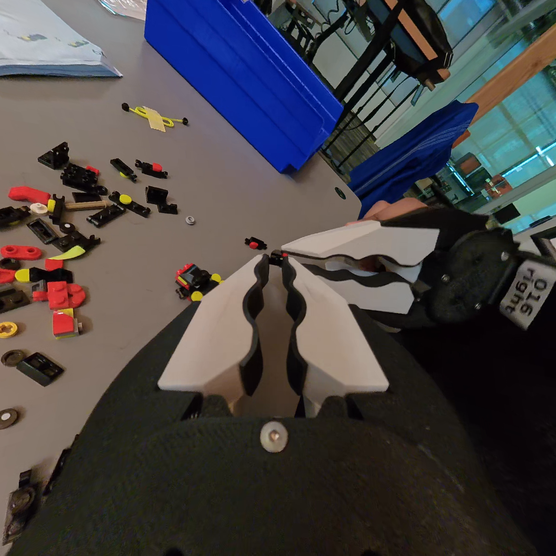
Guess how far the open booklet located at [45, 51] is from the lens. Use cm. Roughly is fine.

~21 cm

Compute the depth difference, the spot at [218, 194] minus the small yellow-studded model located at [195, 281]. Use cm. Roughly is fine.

~10 cm

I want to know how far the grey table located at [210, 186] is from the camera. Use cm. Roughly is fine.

~27 cm

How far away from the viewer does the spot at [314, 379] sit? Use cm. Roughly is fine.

~7 cm

